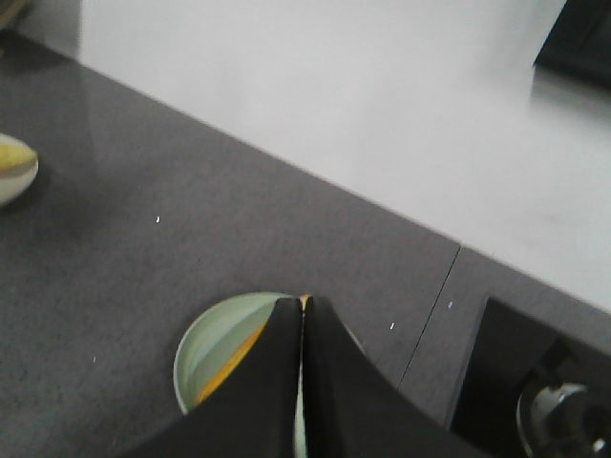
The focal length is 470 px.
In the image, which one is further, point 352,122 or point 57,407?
point 352,122

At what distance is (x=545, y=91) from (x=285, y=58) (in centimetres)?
38.6

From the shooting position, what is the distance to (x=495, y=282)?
2.312ft

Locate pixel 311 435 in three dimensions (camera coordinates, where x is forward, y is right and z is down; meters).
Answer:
(0.088, 0.001, 0.041)

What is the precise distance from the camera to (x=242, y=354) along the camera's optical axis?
455 millimetres

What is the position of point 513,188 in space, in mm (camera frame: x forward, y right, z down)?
(690, 302, -40)

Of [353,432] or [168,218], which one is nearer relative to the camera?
[353,432]

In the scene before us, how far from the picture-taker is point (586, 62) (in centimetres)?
52.8

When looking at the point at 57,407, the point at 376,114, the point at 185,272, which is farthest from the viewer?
the point at 376,114

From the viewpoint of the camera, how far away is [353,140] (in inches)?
30.58

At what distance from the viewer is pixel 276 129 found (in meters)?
0.839

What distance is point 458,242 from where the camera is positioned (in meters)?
0.768

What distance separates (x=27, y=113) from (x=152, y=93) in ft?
0.749

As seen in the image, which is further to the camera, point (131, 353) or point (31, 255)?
point (31, 255)

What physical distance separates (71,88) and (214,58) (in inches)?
11.60

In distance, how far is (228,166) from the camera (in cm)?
79.9

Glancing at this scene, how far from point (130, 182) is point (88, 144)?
12.4 centimetres

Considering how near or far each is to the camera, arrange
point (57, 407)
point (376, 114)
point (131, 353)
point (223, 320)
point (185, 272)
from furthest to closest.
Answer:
point (376, 114) → point (185, 272) → point (223, 320) → point (131, 353) → point (57, 407)

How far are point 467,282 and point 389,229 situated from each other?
14.3 centimetres

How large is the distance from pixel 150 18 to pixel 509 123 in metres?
0.642

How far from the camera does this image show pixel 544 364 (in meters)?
0.571

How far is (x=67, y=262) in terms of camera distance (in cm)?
55.9

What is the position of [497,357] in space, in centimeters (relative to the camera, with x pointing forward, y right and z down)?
(58.4, 23.6, 17.4)
